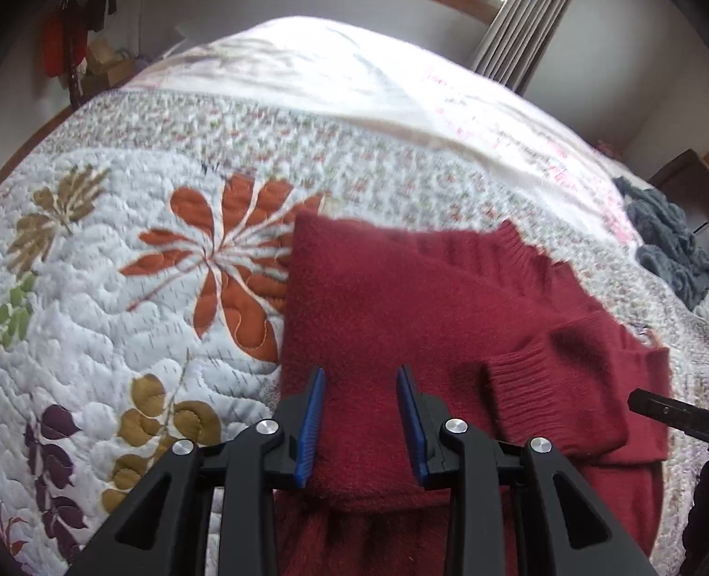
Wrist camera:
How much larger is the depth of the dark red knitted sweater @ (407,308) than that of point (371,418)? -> 40mm
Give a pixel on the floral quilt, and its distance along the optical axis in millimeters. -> (127,262), 141mm
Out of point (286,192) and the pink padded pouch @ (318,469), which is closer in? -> Not in view
